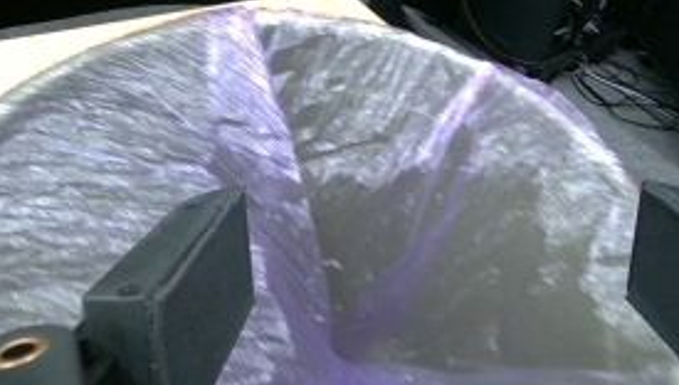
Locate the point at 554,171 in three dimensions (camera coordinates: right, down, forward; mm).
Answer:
(75, -7, 180)

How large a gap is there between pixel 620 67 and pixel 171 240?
83.81 inches

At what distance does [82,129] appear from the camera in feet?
0.557

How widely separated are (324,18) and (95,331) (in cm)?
18.8

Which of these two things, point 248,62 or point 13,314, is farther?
point 248,62

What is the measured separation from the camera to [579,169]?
0.176m

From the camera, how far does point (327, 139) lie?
0.737 ft

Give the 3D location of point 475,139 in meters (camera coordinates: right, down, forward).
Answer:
(0.053, -0.021, 0.203)

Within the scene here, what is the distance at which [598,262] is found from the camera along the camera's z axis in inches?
6.17

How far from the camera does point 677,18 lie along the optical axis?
5.243 ft

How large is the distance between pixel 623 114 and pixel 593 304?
5.847 feet

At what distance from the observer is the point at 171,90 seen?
0.189 metres

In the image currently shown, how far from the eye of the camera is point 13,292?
0.135 metres

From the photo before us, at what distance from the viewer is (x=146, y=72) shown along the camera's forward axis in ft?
0.617

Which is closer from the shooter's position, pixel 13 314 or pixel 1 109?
pixel 13 314

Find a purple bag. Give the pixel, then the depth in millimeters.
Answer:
[366,248], 222 millimeters

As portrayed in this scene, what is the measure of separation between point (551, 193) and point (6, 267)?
0.158m

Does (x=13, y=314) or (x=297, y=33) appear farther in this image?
(x=297, y=33)
